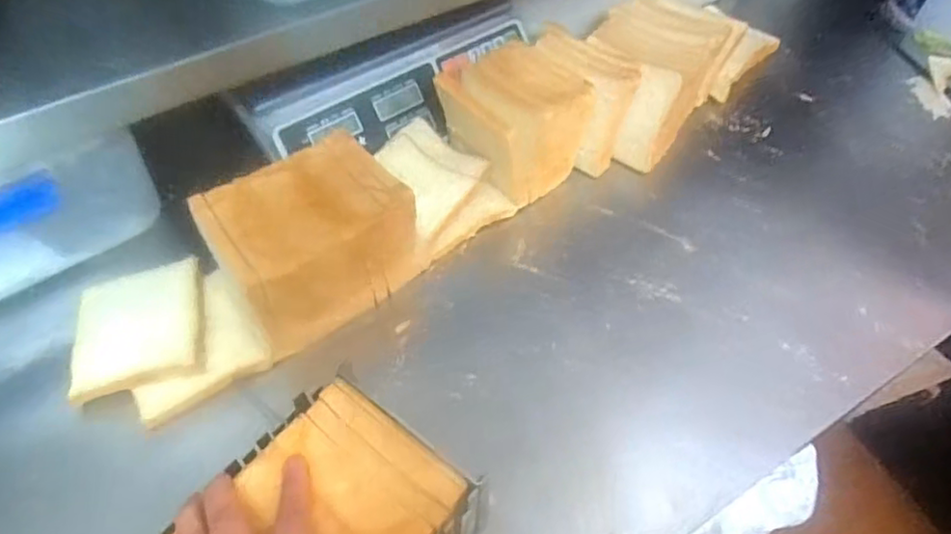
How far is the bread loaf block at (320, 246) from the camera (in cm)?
59.2
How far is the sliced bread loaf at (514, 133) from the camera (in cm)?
69.5
